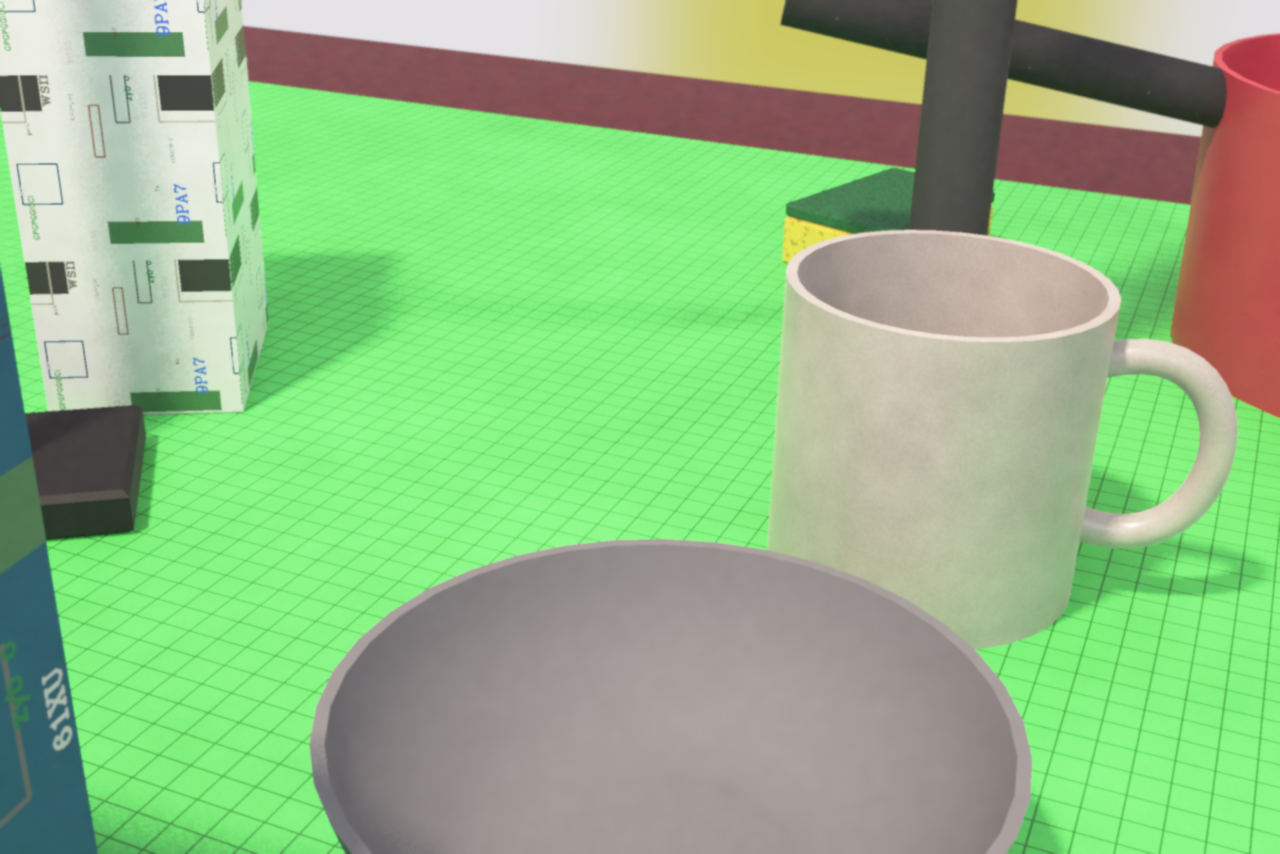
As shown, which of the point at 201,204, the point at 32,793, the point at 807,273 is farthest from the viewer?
the point at 201,204

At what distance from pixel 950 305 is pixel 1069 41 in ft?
0.533

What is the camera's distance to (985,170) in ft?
1.626

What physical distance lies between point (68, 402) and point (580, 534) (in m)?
0.198

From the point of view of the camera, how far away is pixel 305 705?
38.1cm

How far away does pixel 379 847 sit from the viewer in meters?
0.300

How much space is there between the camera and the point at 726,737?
36.2 centimetres

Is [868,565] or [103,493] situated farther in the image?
[103,493]

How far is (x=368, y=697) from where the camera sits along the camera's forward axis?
328 millimetres

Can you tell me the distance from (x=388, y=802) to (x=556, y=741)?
2.09 inches

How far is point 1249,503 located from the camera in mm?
494

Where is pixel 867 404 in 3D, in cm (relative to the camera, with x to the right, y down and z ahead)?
(5.9, -0.6, 38.8)

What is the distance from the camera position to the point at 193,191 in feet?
1.647

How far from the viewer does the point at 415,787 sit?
1.074 feet

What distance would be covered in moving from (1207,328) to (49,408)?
0.434 metres

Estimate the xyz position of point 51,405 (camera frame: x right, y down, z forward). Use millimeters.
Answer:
(-207, -8, 528)

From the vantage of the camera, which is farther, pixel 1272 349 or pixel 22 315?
pixel 22 315
